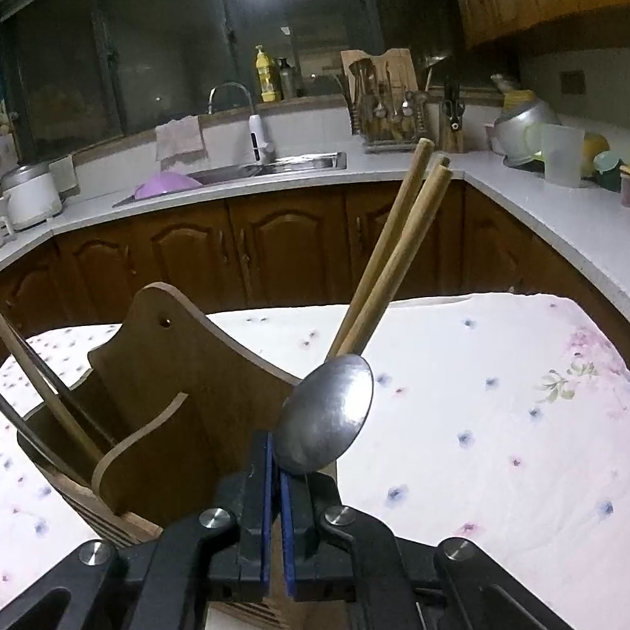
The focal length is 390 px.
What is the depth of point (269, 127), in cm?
141.4
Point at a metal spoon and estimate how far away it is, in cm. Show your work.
Location: (325, 409)
Opposite edges: (286, 470), (361, 358)
Apparent span = sqrt((361 - 286)^2 + (470 - 358)^2) = 135 px
Physical span ≈ 3.6 cm
Distance from the camera = focal length * physical span / apparent span = 390 * 3.6 / 135 = 10.4 cm
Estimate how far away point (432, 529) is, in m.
0.217
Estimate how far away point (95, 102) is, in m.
1.602
